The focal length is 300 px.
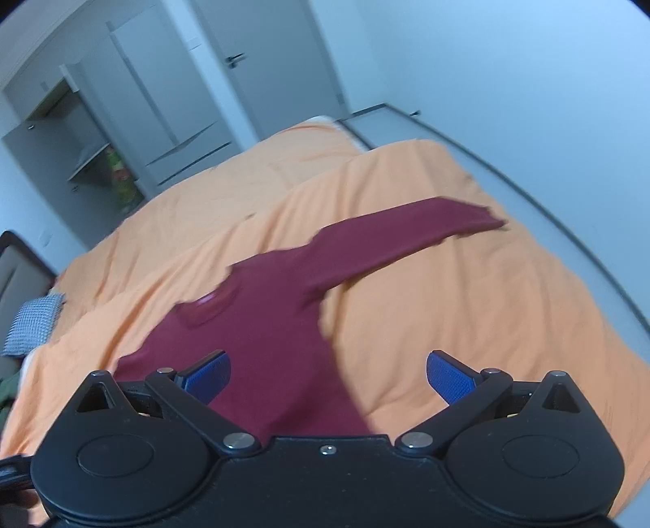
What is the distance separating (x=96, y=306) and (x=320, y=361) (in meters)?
1.20

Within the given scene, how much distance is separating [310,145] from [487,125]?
40.28 inches

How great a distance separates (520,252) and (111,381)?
1.838ft

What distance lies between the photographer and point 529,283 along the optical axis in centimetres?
40.3

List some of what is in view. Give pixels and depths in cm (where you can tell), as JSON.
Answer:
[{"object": "grey patterned cushion", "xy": [35, 325]}, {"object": "door", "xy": [264, 69], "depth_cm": 208.3}, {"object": "shirt", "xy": [264, 325], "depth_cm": 52.1}]

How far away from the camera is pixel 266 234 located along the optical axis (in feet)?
2.20

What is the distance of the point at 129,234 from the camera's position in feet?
4.41

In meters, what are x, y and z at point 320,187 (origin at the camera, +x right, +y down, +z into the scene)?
(-0.032, -0.224, 0.708)

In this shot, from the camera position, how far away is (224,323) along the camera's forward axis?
556 mm

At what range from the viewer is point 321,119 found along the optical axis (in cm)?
134.0

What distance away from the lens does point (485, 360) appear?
36.5 centimetres

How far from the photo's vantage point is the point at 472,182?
2.237 ft

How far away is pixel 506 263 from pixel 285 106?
2579mm

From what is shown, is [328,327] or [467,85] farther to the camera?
[467,85]

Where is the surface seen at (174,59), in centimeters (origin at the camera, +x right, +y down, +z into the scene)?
(-131.4, -182.4, 174.4)

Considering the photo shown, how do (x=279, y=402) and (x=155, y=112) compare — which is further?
(x=155, y=112)

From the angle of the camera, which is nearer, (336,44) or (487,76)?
(487,76)

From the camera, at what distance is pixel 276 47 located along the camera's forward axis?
196.3 cm
